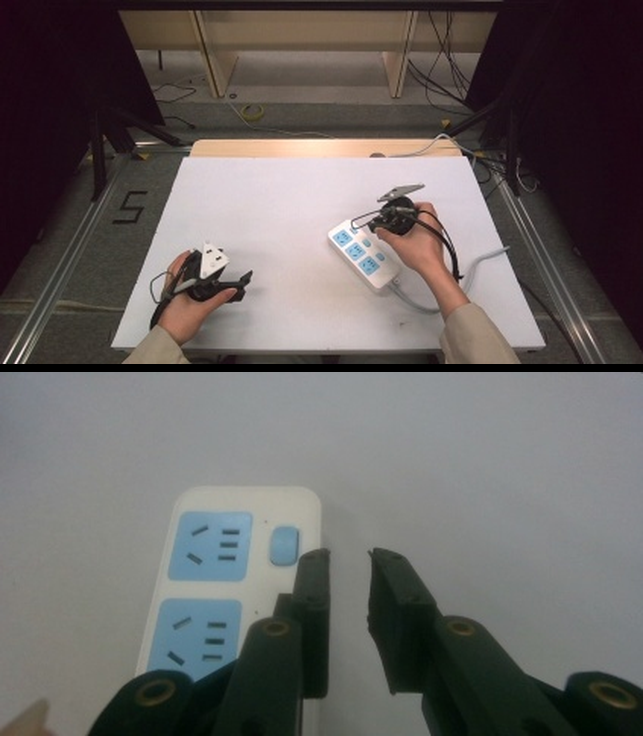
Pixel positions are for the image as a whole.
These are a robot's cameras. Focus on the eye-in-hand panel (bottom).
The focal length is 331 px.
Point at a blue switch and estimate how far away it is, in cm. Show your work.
Location: (283, 545)
Opposite edges: (270, 545), (297, 545)
Size in the image = 297 - 270 = 27 px
Real size ~ 1.2 cm
Depth = focal length * real size / size in the image = 331 * 1.2 / 27 = 14.7 cm
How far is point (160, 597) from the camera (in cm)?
13.9
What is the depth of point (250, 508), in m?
0.152
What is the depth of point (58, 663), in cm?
15.7
